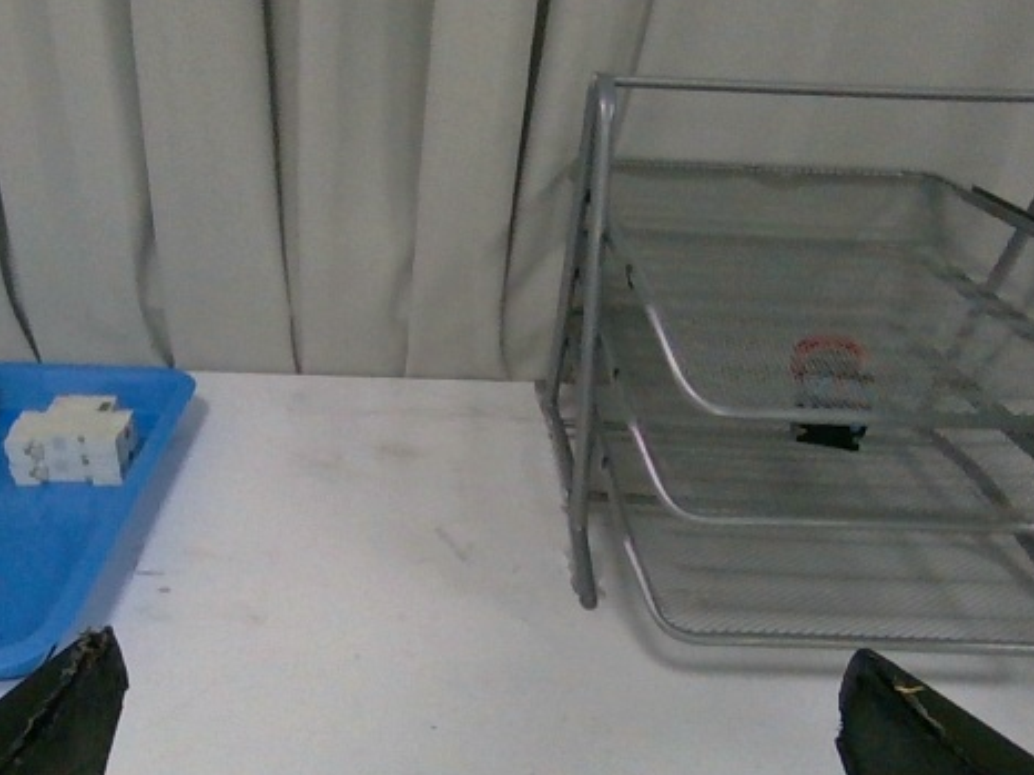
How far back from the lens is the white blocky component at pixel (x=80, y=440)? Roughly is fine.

59 cm

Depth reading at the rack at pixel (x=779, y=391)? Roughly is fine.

39 cm

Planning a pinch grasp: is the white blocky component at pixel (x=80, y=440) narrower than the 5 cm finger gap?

No

